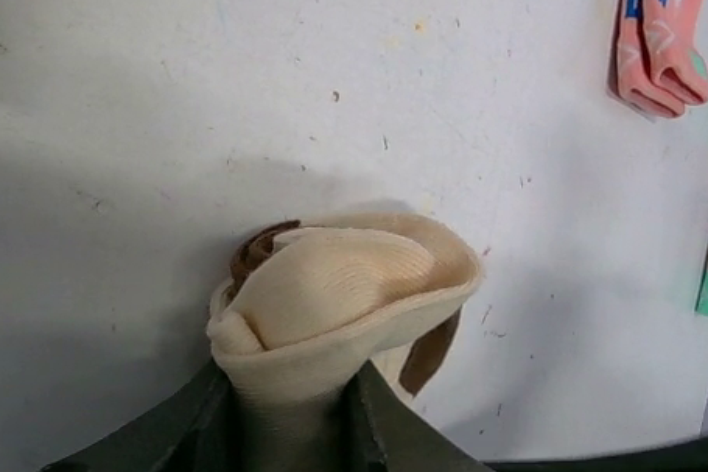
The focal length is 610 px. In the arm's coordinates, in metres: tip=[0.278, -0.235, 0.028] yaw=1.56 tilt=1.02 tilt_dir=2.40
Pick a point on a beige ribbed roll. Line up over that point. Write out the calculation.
Beige ribbed roll: pixel (349, 288)
Where the gripper would land: (245, 345)
Error right in the image ~ -0.014 m (measured parallel to the ground, though from here the point appears right of the landing spot)
Error up in the image ~ 0.024 m
Image right, in the arm's axes = (cos(yaw), sin(yaw)) = (cos(1.56), sin(1.56)) = (0.011, 1.000)
Image up, in the arm's axes = (-sin(yaw), cos(yaw)) = (-1.000, 0.011)
Move = error right * image right + error up * image up = -0.014 * (0.011, 1.000) + 0.024 * (-1.000, 0.011) = (-0.024, -0.014) m
Target = tip + move = (0.278, -0.235) + (-0.024, -0.014) = (0.254, -0.249) m
Distance to move = sqrt((-0.024)**2 + (-0.014)**2) = 0.028 m
Lined up before moving (within 0.02 m)? 0.028 >= 0.02, so no
